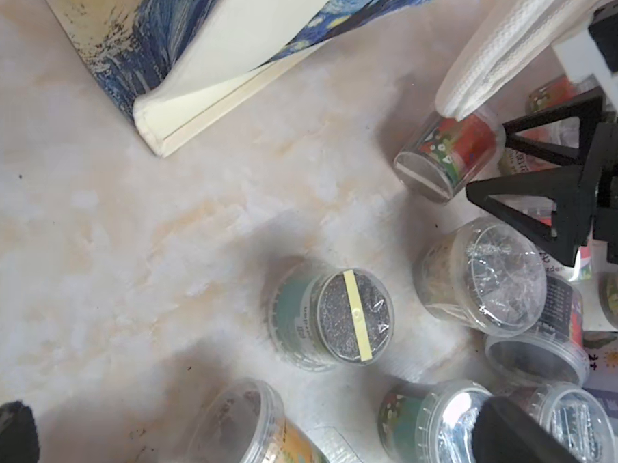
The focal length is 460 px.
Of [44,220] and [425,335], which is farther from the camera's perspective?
[425,335]

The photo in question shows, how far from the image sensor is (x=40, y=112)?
279mm

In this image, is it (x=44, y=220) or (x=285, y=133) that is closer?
(x=44, y=220)

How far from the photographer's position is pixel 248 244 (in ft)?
1.090

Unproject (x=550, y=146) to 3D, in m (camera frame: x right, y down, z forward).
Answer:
(0.191, -0.067, 0.394)

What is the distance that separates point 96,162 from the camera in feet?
0.956

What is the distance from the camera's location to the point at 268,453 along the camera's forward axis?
0.254 metres

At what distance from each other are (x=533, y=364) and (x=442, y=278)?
0.327 feet

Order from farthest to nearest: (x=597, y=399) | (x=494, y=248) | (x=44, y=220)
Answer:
(x=597, y=399)
(x=494, y=248)
(x=44, y=220)

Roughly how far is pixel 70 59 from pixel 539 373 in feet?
1.351

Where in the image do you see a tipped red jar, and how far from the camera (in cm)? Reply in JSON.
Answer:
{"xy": [450, 147], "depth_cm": 37.2}

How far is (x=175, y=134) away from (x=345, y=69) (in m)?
0.166

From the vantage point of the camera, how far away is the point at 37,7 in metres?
0.286

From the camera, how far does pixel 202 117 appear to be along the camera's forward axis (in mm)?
328

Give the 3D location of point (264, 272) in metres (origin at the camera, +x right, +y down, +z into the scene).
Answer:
(-0.034, 0.026, 0.335)

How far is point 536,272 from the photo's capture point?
1.210 ft

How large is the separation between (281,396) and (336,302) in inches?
3.43

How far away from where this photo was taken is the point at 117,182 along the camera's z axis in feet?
0.969
